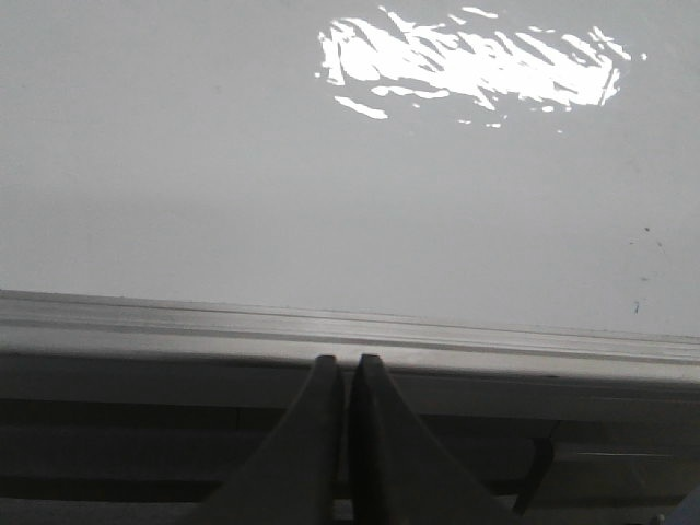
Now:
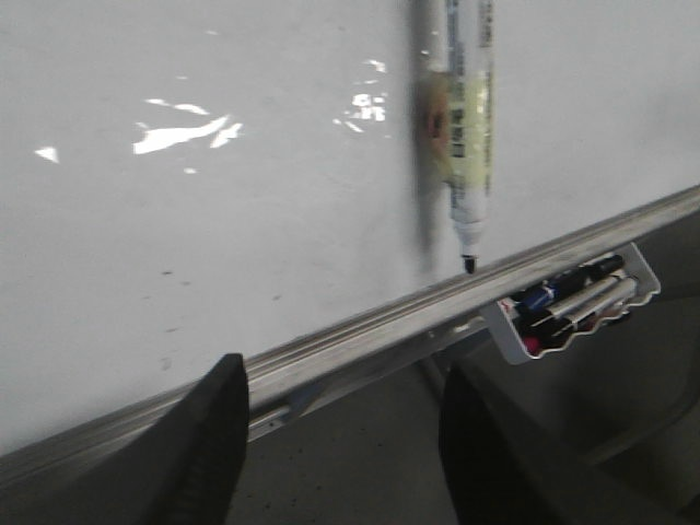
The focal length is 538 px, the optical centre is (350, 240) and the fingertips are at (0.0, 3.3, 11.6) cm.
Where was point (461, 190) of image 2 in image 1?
out of view
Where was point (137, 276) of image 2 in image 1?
[628, 222]
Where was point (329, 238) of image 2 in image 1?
out of view
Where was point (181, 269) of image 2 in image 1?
[658, 230]
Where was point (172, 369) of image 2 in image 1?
[641, 314]
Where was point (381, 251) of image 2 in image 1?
out of view
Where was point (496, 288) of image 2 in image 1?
out of view
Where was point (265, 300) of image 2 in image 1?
out of view
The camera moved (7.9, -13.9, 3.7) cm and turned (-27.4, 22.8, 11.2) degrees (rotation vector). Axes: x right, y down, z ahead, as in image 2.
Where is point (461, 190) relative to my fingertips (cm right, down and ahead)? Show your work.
Match in image 1: out of view, so can't triangulate
Depth by eye ~ 21.1 cm
Right of the camera = (x - centre x) * depth / focal length = (461 - 350) * 21.1 / 538 = 4.4 cm
Down from the camera = (y - centre y) * depth / focal length = (190 - 240) * 21.1 / 538 = -2.0 cm
Offset = (right, down, depth) - fingertips = (4.4, -2.0, 21.1) - (0.0, 3.3, 11.6) = (4.4, -5.3, 9.5) cm
Between the fingers? no
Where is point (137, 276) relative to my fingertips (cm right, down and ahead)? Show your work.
Match in image 1: (628, 222)
Lens distortion: small
Without the rotation = (628, 222) rotated by (27.4, -22.8, -11.2) degrees = (377, -82)
Disparity in y = -82 - 276 = -358 px
Pixels from centre = -82 - 240 = -322 px
Depth = (focal length * move down - pixels from centre * move ahead) / disparity = (538 * (-13.9) - (-322) * 3.7) / (-358) = (-7478.2 - (-1191.4)) / (-358) = -6286.8 / (-358) = 17.6 cm
Right of the camera = (x - centre x) * depth / focal length = (137 - 350) * 17.6 / 538 = -7.0 cm
Down from the camera = (y - centre y) * depth / focal length = (276 - 240) * 17.6 / 538 = 1.2 cm
Offset = (right, down, depth) - fingertips = (-7.0, 1.2, 17.6) - (0.0, 3.3, 11.6) = (-7.0, -2.1, 6.0) cm
Between the fingers? no
